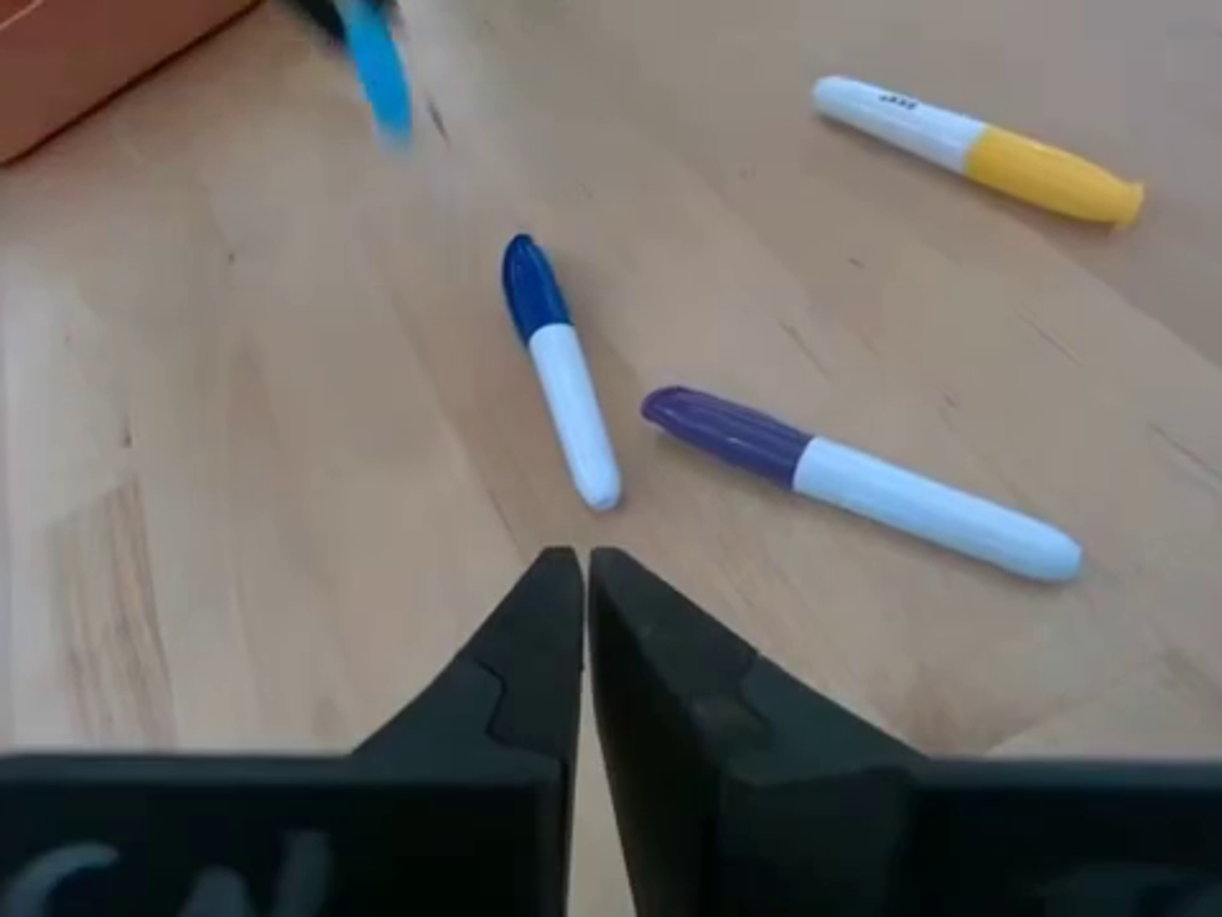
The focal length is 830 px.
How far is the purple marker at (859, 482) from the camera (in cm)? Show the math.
Real size ≈ 9.0 cm
Edge pixels: (644, 400), (1078, 567)
Size in pixels = √((1078 − 644)² + (567 − 400)²) = 465 px
Depth = focal length × real size / size in pixels = 830 × 9.0 / 465 = 16.1 cm
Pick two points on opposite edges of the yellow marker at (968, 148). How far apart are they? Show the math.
Real size ≈ 8.6 cm
Edge pixels: (815, 92), (1138, 210)
Size in pixels = √((1138 − 815)² + (210 − 92)²) = 344 px
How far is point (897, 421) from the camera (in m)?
0.179
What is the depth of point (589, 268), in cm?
23.3
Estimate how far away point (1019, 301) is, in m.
0.184
